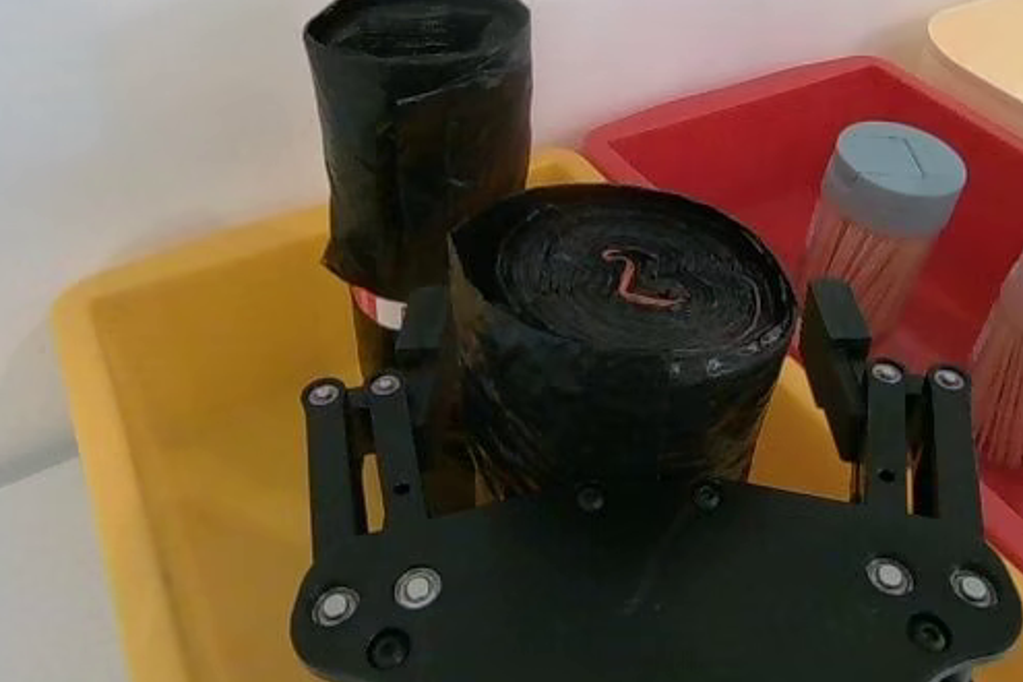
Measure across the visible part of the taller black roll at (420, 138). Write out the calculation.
True size ≈ 4.7 cm
Endpoints: (322, 147), (530, 128)
Size in the image = √((530 - 322)² + (147 - 128)²) = 209 px
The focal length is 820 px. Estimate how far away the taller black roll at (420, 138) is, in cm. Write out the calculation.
Distance from the camera = focal length · true size / size in the image = 820 · 4.7 / 209 = 18.4 cm
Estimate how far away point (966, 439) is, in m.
0.138
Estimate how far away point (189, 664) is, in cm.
16.8
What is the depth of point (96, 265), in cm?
25.1
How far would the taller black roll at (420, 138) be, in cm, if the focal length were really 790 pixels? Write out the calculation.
Distance from the camera = focal length · true size / size in the image = 790 · 4.7 / 209 = 17.8 cm
